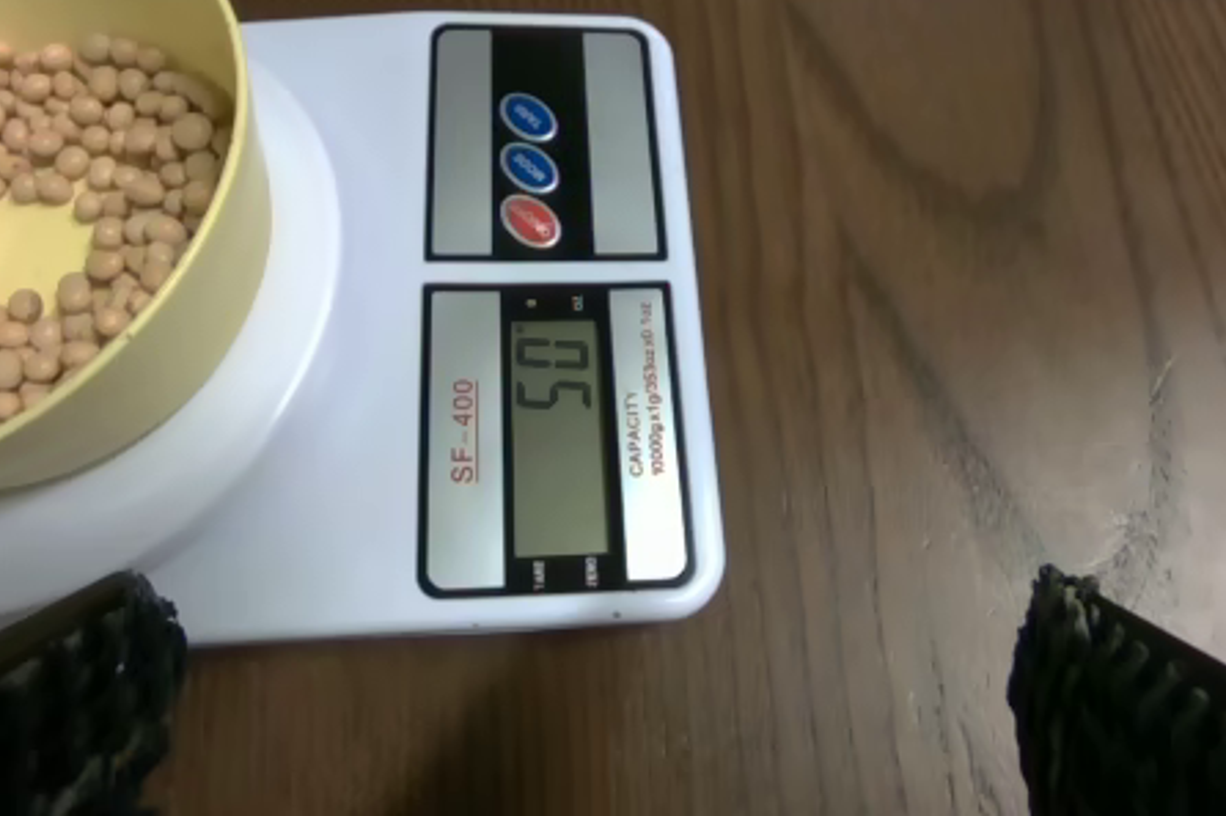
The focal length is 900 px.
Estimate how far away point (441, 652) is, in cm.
19.1
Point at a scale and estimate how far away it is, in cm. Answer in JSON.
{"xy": [424, 471], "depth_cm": 18.5}
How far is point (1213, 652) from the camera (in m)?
0.188
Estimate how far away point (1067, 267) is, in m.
0.224
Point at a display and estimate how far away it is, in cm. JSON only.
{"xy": [553, 347], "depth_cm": 19.9}
